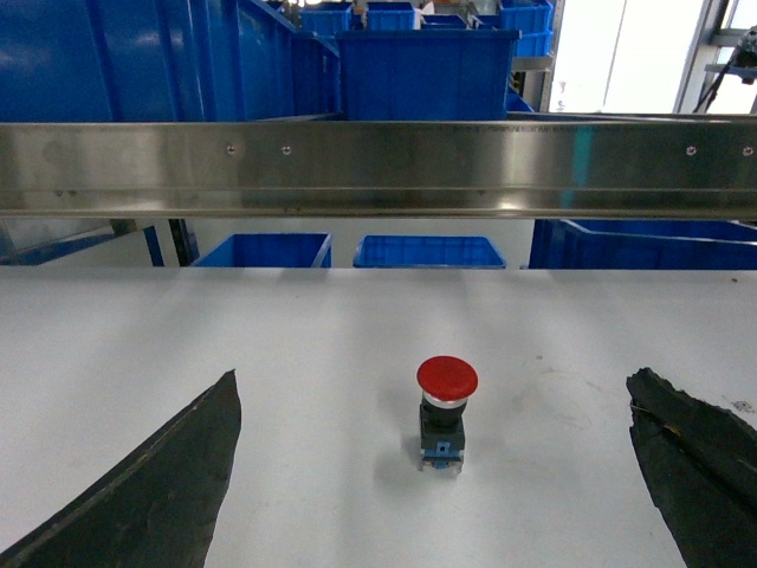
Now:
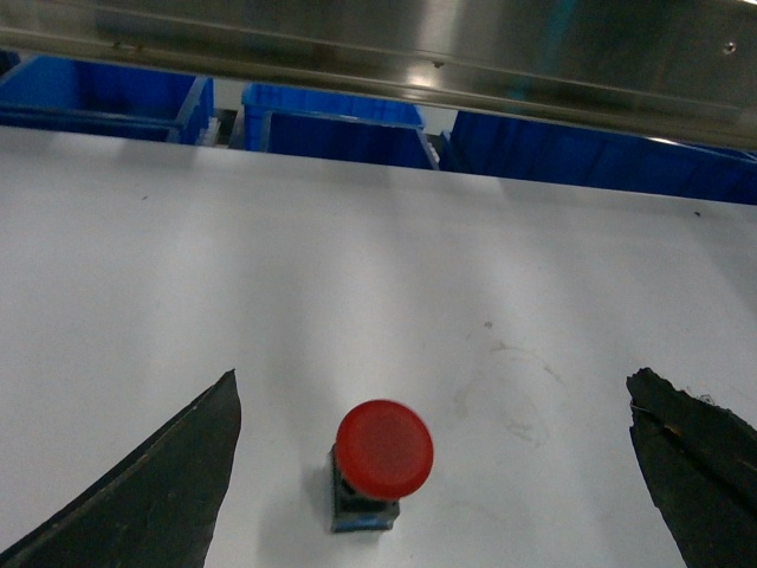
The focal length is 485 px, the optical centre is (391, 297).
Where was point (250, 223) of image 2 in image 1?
[364, 306]
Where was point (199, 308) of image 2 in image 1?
[332, 352]
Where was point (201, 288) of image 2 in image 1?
[334, 342]
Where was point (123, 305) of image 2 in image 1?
[286, 352]
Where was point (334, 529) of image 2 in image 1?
[423, 463]
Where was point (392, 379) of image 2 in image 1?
hidden
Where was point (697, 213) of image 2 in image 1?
[734, 280]
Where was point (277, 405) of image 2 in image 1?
[385, 402]
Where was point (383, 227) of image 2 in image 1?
[458, 304]
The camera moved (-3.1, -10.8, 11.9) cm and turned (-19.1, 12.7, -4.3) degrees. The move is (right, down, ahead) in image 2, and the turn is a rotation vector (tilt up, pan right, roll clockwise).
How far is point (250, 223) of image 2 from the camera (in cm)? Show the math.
Same point in image 1: (364, 306)
Lens distortion: small
With the camera's turn undone = (364, 306) rotated by (19.1, -12.7, 4.3) degrees = (253, 129)
Shift in y = 129 - 223 = -94 px
Pixels from centre = 129 - 297 = -168 px
Depth = (focal length * move down - pixels from centre * move ahead) / shift = (485 * (-10.8) - (-168) * 11.9) / (-94) = (-5238 - (-1999.2)) / (-94) = -3238.8 / (-94) = 34.5 cm
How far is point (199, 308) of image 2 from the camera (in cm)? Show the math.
Same point in image 1: (332, 352)
Lens distortion: small
With the camera's turn undone = (332, 352) rotated by (19.1, -12.7, 4.3) degrees = (217, 177)
Shift in y = 177 - 308 = -131 px
Pixels from centre = 177 - 297 = -120 px
Depth = (focal length * move down - pixels from centre * move ahead) / shift = (485 * (-10.8) - (-120) * 11.9) / (-131) = (-5238 - (-1428)) / (-131) = -3810 / (-131) = 29.1 cm
